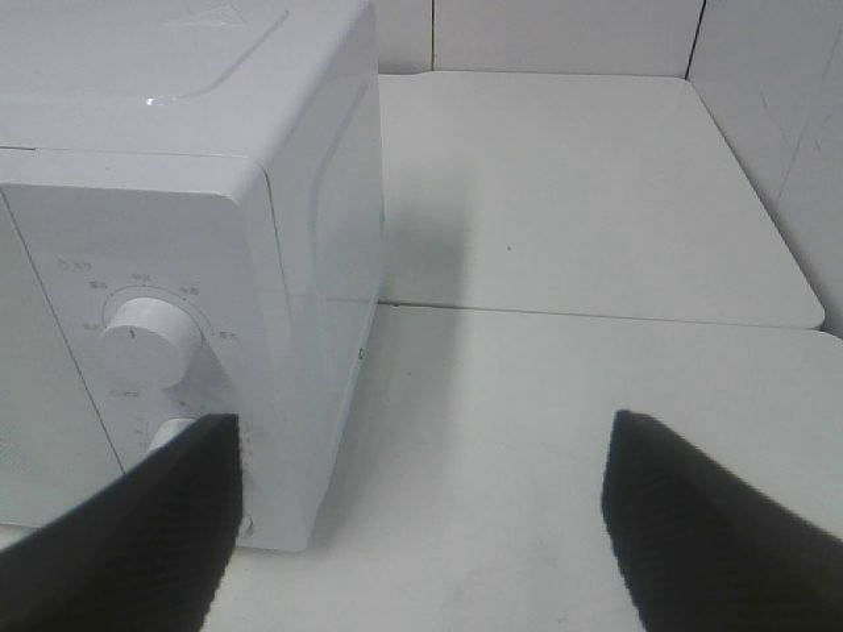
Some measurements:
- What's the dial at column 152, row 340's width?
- 3.6 centimeters
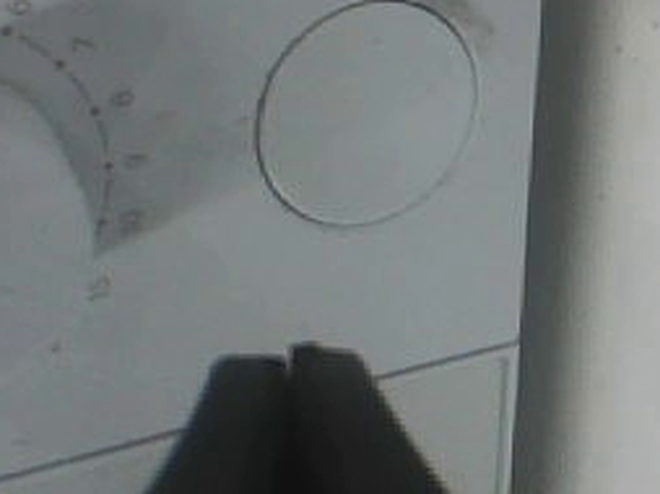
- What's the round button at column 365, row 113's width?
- 3.4 centimeters
